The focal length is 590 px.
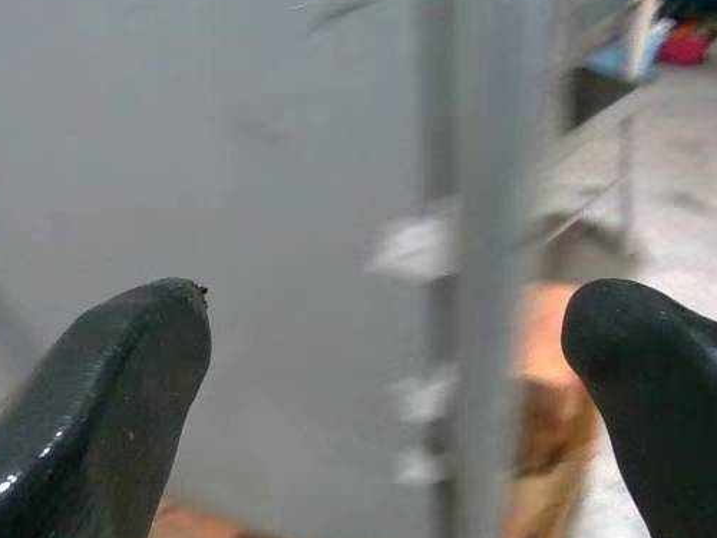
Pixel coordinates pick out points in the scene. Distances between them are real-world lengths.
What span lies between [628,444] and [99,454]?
0.079m

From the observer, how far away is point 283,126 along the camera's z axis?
272 millimetres

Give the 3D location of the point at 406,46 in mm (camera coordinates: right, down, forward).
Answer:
(19, -87, 229)

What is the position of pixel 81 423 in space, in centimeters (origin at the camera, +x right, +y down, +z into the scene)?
(-2.9, 1.6, 6.1)

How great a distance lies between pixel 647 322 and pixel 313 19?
0.193 metres

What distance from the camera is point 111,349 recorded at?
0.069 meters

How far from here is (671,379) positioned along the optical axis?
8.2cm

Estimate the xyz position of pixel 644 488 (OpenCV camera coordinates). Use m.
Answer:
(0.045, 0.034, 0.091)

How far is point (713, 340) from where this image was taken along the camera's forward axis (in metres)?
0.080

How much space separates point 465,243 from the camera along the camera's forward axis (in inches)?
11.39

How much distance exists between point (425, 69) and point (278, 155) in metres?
0.086

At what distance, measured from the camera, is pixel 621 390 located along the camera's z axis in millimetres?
86

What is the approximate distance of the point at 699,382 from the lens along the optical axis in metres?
0.078

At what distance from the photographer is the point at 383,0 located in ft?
0.719

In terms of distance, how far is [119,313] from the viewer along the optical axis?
7.7 cm
